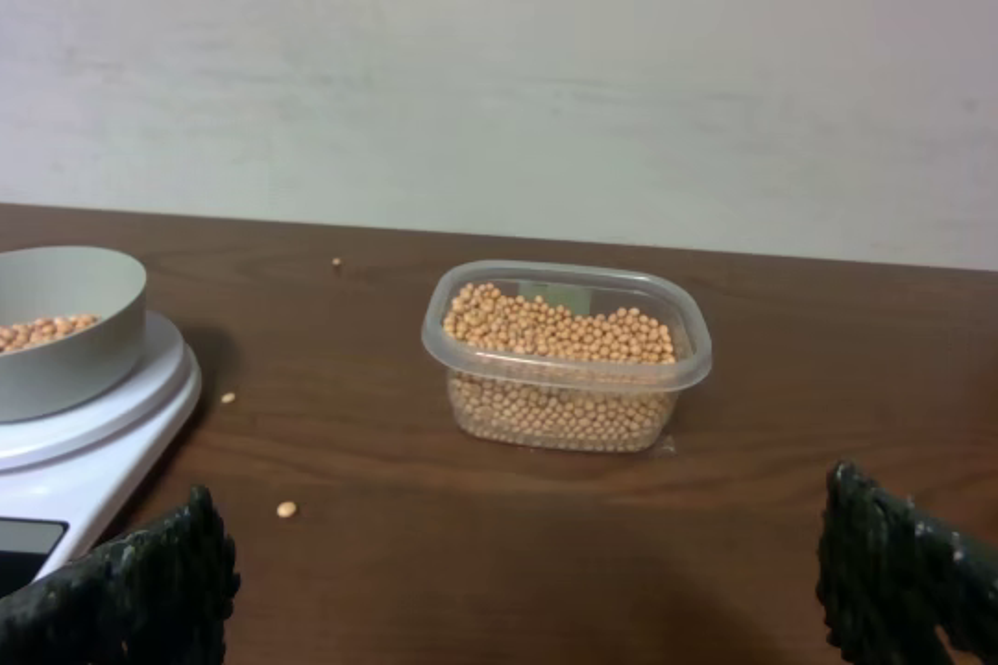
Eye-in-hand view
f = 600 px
<question>Teleop here — fingers closer to the scale at (32, 481) or the smooth pale bowl at (17, 287)? Reply in plain English.</question>
<answer>The scale is nearest.</answer>
